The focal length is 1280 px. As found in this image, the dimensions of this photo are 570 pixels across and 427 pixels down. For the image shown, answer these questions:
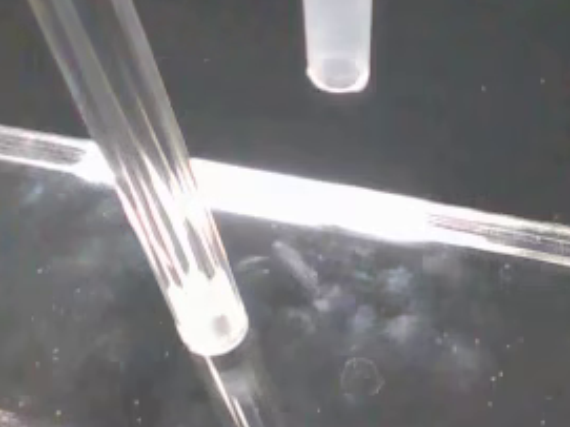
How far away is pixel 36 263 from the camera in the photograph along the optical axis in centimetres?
33.1

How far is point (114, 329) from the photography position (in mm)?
314

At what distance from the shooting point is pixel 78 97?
231 mm

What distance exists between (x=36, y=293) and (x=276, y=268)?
6.0 cm

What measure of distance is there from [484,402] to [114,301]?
95 mm

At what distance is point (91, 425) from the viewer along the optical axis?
299 mm

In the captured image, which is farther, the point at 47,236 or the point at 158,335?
the point at 47,236

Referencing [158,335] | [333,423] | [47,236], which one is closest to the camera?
[333,423]

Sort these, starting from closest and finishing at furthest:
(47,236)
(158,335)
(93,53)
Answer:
1. (93,53)
2. (158,335)
3. (47,236)

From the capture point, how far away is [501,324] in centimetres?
29.4

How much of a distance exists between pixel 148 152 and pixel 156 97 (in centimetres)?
1.2

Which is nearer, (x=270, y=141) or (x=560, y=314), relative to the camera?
(x=560, y=314)

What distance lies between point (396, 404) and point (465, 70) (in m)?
0.107

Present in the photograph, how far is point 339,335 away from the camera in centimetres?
30.1

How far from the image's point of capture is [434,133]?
13.29 inches

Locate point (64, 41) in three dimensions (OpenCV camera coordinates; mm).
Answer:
(-36, -28, 219)

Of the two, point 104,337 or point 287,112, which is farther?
point 287,112

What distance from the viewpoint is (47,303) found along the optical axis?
32.3 centimetres

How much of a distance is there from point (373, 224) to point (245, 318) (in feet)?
0.136

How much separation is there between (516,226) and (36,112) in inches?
5.46

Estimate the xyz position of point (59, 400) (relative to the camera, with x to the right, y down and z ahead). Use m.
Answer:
(-0.052, 0.044, 0.305)

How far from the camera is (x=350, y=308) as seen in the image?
0.999 ft

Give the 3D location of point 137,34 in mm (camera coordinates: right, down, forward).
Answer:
(-25, -30, 225)
